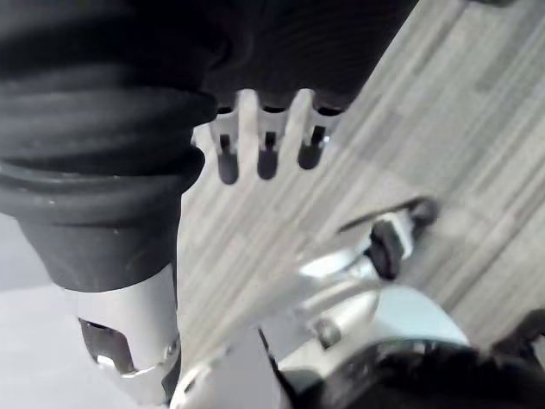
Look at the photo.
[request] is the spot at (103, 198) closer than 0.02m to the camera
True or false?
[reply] False.
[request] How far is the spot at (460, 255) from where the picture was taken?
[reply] Roughly 0.490m from the viewpoint.
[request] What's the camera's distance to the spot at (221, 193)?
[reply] Approximately 0.686m.
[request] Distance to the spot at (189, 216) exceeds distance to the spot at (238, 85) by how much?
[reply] The spot at (189, 216) is farther by 0.626m.
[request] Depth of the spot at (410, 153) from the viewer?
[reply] Somewhere near 0.536m.
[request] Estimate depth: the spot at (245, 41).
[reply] It's 0.064m away.
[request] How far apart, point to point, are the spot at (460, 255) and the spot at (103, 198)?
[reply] Around 0.591m.
